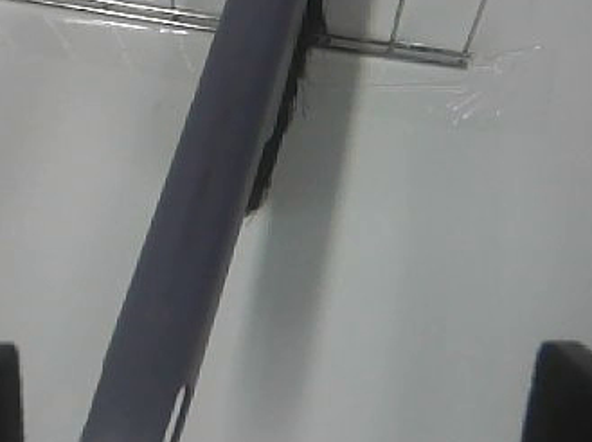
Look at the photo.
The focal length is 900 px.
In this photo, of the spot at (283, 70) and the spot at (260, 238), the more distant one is the spot at (260, 238).
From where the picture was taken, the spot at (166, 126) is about 43 centimeters away.
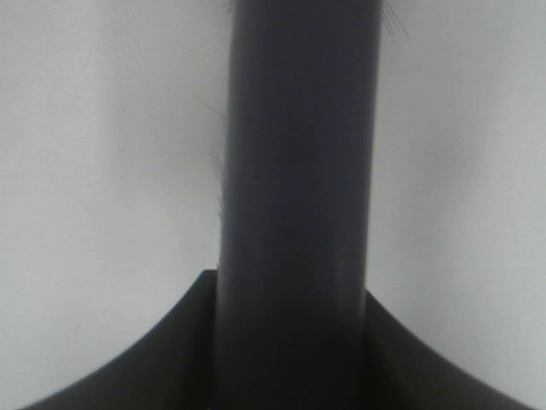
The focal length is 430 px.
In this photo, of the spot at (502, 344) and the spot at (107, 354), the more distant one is the spot at (502, 344).
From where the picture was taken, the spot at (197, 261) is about 21 centimeters away.
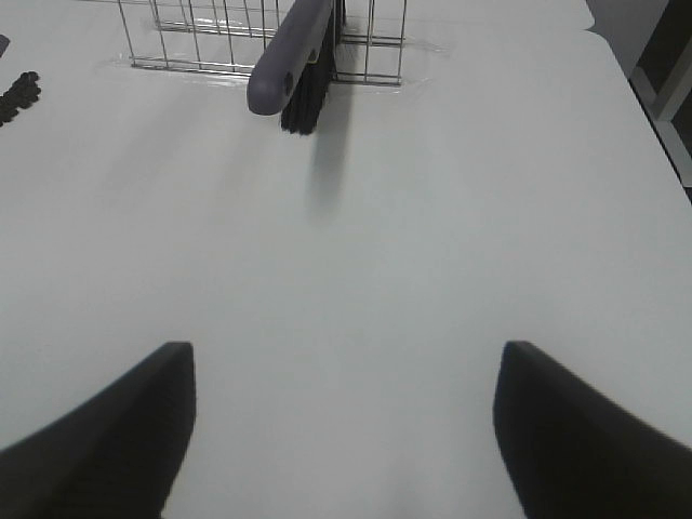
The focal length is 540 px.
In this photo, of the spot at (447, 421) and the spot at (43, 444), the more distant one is the spot at (447, 421).
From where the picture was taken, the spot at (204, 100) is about 56 centimeters away.
